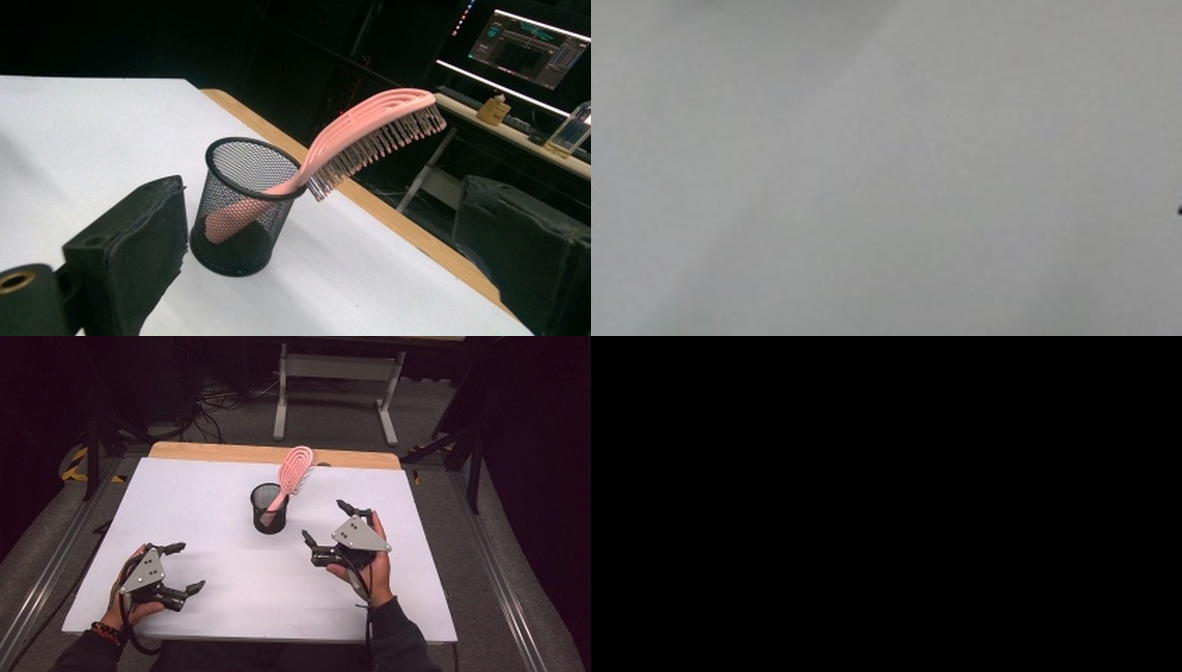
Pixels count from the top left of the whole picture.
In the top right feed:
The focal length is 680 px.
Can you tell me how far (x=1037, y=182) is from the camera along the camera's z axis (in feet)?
0.614

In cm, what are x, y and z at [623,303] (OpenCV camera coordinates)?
(-7.0, 3.6, 17.8)

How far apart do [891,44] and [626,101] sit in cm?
9.8

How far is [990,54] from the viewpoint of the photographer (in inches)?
8.93

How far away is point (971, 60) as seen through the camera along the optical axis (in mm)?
226

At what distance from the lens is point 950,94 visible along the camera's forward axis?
0.216m

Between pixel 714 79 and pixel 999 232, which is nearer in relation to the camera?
pixel 999 232

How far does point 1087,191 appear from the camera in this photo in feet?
0.598

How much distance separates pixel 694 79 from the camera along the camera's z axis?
24.1cm

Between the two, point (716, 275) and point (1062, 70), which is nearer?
point (716, 275)

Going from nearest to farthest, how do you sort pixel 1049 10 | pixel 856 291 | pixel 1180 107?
pixel 856 291 → pixel 1180 107 → pixel 1049 10

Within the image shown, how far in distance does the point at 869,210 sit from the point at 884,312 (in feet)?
0.107

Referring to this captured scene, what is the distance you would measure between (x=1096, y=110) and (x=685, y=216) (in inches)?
4.89

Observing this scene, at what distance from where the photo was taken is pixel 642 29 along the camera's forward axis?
26.9 cm

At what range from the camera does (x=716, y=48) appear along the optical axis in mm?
252

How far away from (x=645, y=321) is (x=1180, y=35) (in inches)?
7.15

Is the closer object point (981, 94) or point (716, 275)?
point (716, 275)

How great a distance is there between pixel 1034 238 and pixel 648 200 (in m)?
0.113

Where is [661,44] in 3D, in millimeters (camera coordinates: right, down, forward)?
(-90, -49, 260)

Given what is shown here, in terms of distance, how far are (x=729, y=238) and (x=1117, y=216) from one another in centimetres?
10.3

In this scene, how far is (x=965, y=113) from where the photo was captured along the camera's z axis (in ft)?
0.687

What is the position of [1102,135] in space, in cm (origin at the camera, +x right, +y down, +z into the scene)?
(6.0, -1.0, 19.5)

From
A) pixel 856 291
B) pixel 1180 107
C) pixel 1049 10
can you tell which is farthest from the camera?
pixel 1049 10
